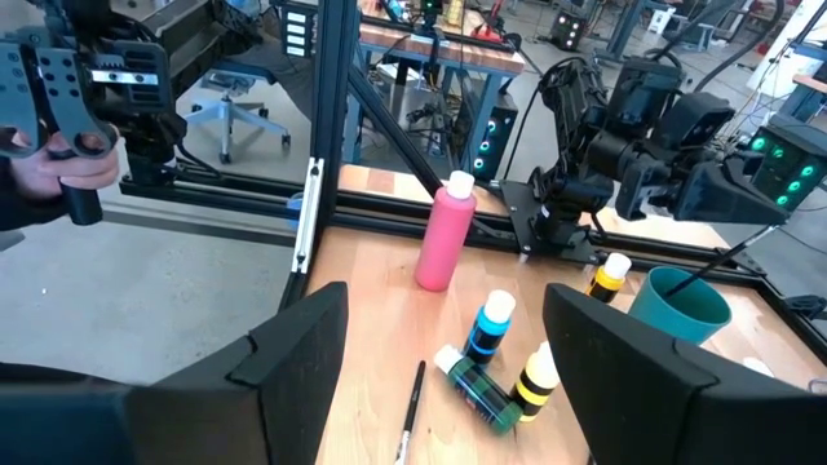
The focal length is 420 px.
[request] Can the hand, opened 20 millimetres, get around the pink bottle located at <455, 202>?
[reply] Nope
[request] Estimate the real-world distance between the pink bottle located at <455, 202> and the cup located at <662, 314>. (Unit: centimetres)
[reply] 24.7 centimetres
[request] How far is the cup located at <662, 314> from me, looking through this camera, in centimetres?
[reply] 43.4 centimetres, roughly.
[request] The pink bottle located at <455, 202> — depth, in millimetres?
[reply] Close to 480 millimetres.
